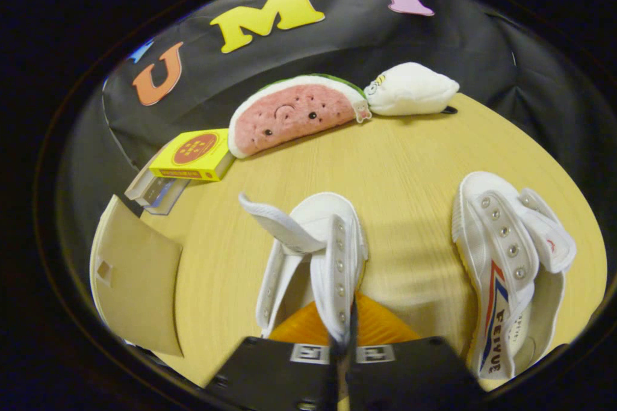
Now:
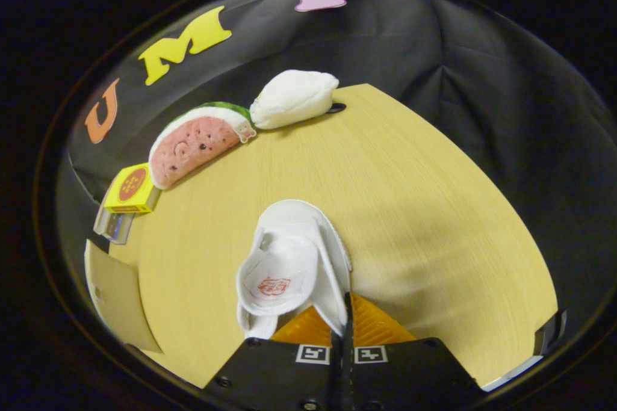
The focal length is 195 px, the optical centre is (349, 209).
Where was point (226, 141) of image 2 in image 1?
[339, 116]
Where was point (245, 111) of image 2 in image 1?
[361, 91]
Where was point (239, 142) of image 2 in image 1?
[353, 120]
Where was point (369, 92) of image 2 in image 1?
[473, 103]
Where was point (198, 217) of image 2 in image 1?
[306, 191]
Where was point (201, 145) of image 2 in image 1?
[311, 114]
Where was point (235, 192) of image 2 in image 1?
[368, 168]
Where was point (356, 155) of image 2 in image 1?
[495, 154]
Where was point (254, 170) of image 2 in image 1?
[389, 150]
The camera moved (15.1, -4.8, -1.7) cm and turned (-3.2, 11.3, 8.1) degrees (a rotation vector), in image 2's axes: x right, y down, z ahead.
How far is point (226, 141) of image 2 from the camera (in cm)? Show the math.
Match in image 1: (339, 116)
Lens distortion: too large to triangulate
Depth by eye: about 33.2 cm
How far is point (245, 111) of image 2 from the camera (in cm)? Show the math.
Match in image 1: (361, 91)
Lens distortion: too large to triangulate
Depth by eye: about 33.4 cm
